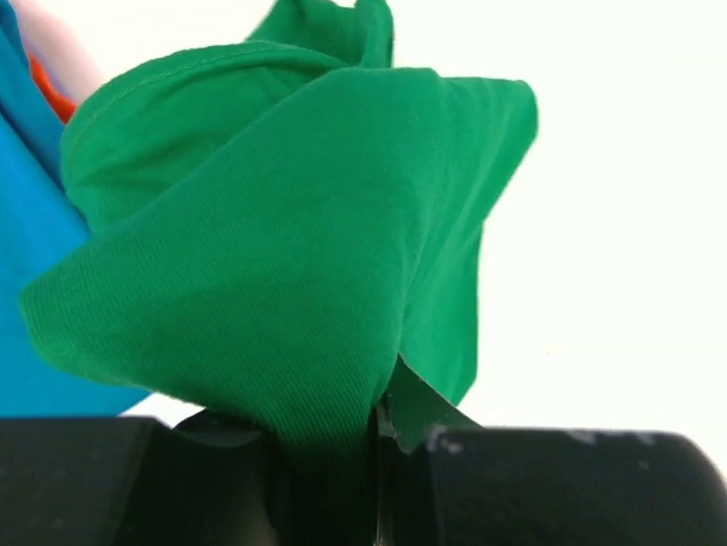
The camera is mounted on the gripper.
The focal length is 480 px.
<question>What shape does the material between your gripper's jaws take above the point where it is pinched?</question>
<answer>It fans out into an irregular, folded shape that is narrow at the pinch and wider above.</answer>
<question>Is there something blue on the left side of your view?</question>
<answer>Yes, there is.</answer>
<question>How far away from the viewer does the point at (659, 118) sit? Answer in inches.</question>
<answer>12.2 in</answer>
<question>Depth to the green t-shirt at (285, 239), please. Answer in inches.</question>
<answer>3.6 in</answer>
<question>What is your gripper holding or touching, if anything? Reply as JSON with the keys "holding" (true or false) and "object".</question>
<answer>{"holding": true, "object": "green fabric item"}</answer>
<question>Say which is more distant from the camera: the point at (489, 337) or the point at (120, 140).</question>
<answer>the point at (489, 337)</answer>
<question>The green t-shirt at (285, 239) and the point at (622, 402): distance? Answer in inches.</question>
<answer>13.1 in</answer>
